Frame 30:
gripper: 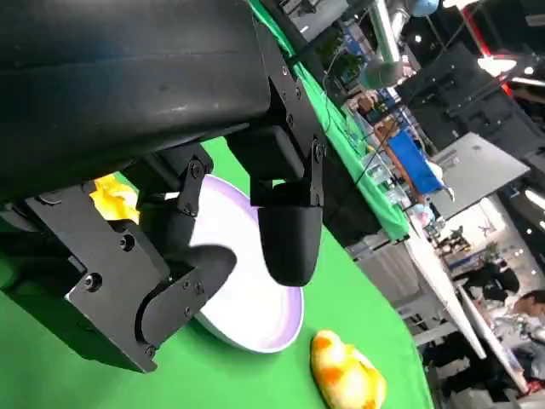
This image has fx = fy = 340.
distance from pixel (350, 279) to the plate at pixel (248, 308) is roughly 37 centimetres
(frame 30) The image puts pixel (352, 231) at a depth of 116 centimetres.
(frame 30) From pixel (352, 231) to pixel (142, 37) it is 114 centimetres.
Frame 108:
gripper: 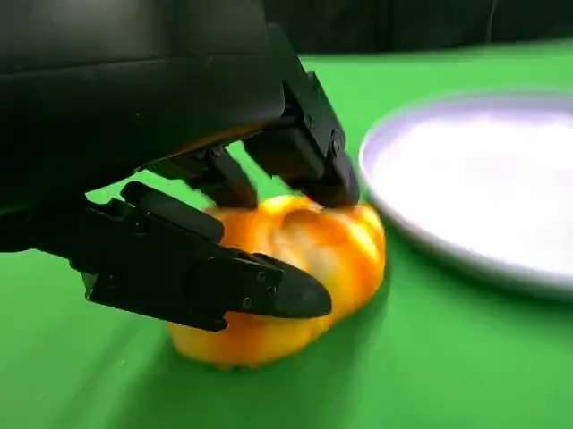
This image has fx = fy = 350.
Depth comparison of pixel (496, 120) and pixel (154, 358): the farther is pixel (496, 120).
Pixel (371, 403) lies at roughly 13 centimetres from the camera.
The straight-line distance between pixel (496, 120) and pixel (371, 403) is 25 centimetres.
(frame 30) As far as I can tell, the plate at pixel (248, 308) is 34 centimetres from the camera.
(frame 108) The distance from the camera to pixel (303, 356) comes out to 15 centimetres.
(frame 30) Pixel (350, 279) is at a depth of 66 centimetres.
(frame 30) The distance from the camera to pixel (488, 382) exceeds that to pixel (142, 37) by 302 centimetres.
